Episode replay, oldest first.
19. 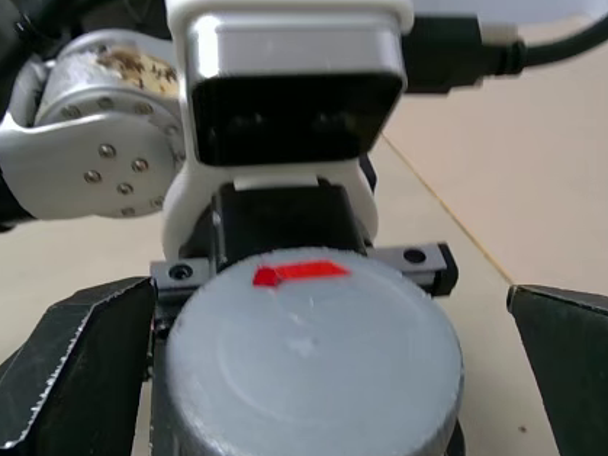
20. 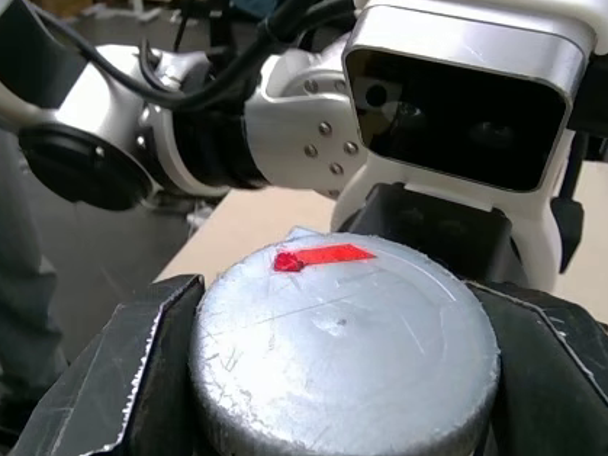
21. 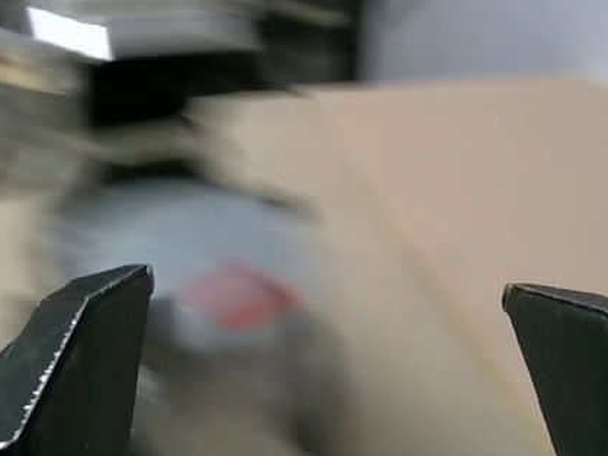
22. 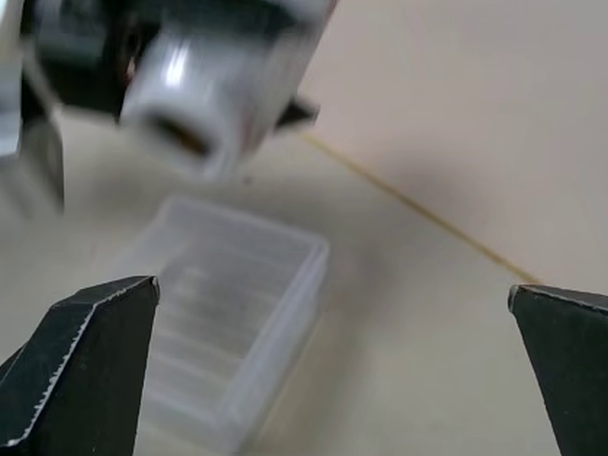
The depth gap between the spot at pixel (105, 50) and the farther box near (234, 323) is 8 cm.
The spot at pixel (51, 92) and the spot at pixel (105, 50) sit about 3 cm from each other.
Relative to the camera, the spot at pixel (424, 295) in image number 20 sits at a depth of 9 cm.
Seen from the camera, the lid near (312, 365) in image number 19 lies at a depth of 9 cm.
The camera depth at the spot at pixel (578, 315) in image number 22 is 8 cm.
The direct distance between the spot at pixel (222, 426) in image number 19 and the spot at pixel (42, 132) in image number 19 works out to 15 cm.
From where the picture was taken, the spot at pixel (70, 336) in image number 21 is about 7 cm away.
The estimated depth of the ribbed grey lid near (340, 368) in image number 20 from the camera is 8 cm.
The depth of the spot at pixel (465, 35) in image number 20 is 10 cm.
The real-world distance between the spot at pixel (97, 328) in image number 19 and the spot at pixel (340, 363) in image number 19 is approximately 4 cm.
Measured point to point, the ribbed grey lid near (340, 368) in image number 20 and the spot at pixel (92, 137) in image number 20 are 21 cm apart.
